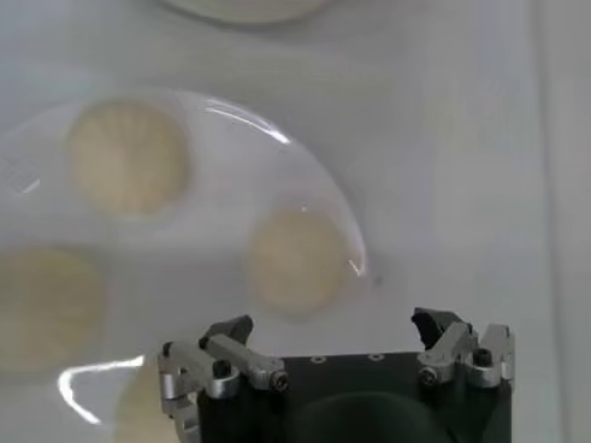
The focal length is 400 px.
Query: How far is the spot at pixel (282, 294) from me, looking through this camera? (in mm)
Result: approx. 333 millimetres
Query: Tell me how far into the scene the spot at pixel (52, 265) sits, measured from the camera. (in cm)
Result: approx. 28.6 centimetres
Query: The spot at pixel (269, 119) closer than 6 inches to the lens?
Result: nope
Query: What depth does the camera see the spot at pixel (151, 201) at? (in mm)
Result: approx. 310 millimetres
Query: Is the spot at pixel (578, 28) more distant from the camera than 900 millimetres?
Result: nope
